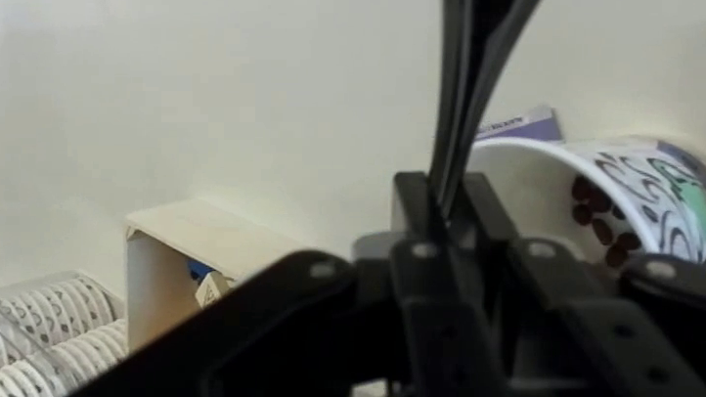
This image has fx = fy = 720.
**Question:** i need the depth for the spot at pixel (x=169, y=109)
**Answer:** 54.4 centimetres

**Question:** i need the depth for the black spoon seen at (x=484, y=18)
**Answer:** 13.4 centimetres

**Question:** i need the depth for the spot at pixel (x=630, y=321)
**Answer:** 10.4 centimetres

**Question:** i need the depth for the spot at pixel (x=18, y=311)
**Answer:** 60.7 centimetres

